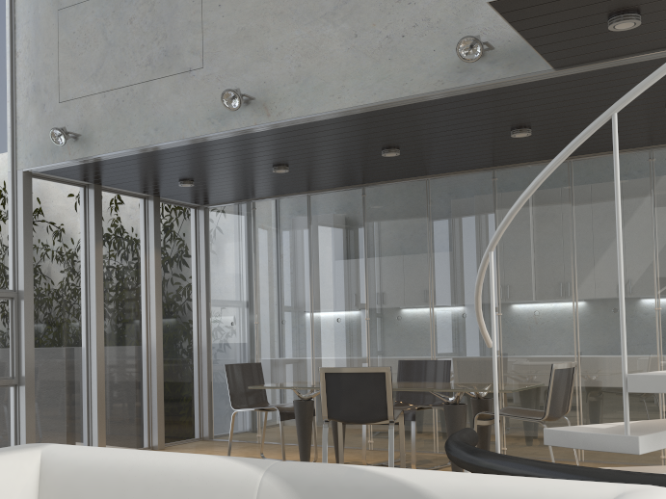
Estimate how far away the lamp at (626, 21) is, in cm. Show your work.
Endpoints: (607, 24), (641, 19)
Real size ≈ 16.8 cm
Size in the image = √((641 - 607)² + (24 - 19)²) = 34 px
Focal length ≈ 850 px
Depth = focal length · real size / size in the image = 850 · 16.8 / 34 = 420.0 cm
